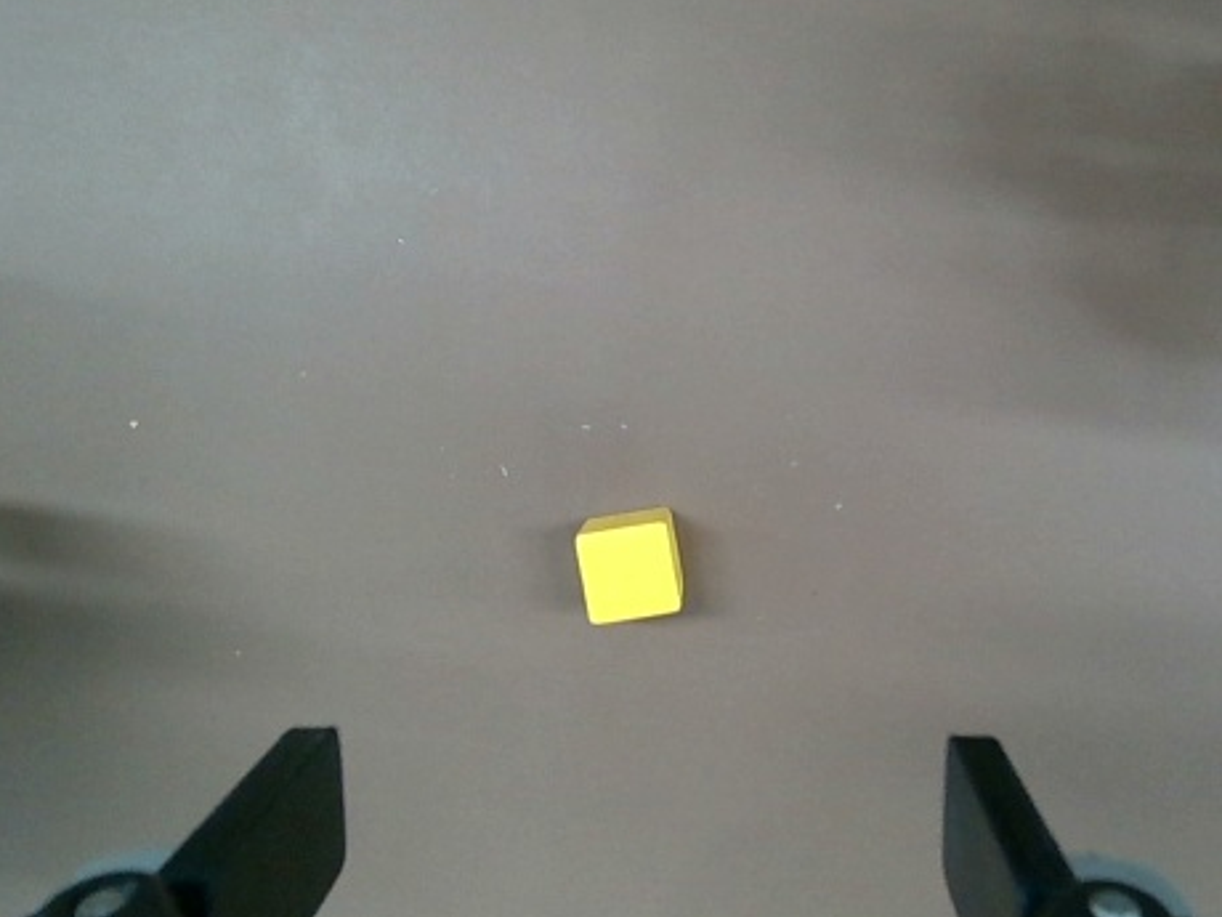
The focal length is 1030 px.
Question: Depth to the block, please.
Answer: 54.6 cm

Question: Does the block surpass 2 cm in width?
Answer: Yes

